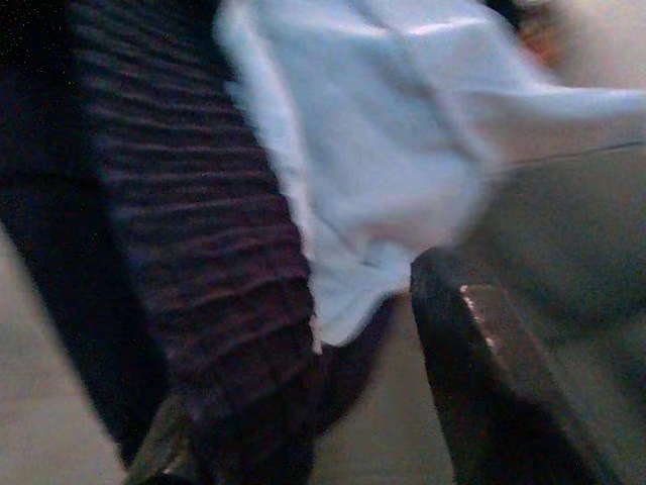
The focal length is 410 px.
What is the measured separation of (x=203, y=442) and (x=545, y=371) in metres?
0.059

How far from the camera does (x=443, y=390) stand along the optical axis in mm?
75

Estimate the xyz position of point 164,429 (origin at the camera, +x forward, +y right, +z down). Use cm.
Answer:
(6.7, -2.7, 3.2)

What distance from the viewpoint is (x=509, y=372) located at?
0.059 m

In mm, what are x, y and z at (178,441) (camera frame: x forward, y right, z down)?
(65, -24, 32)

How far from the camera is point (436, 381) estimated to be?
78mm

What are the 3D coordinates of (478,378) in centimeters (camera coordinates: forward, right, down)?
(6.2, 2.4, 2.1)

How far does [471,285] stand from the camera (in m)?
0.073

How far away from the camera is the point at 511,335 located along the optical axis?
0.209 ft

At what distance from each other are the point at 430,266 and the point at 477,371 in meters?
0.027

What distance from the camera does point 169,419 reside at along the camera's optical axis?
6.9 centimetres

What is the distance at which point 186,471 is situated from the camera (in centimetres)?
6.1

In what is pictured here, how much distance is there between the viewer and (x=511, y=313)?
0.223ft

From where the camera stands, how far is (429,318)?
0.270 ft
